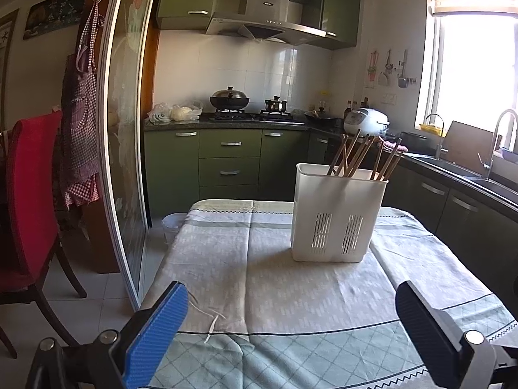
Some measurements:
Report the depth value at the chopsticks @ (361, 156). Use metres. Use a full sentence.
Along the camera's viewing axis, the chopsticks @ (361, 156) is 0.354 m out.

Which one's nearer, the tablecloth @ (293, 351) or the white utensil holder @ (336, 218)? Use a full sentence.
Looking at the tablecloth @ (293, 351) and the white utensil holder @ (336, 218), the camera sits closer to the tablecloth.

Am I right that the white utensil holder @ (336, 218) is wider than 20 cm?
no

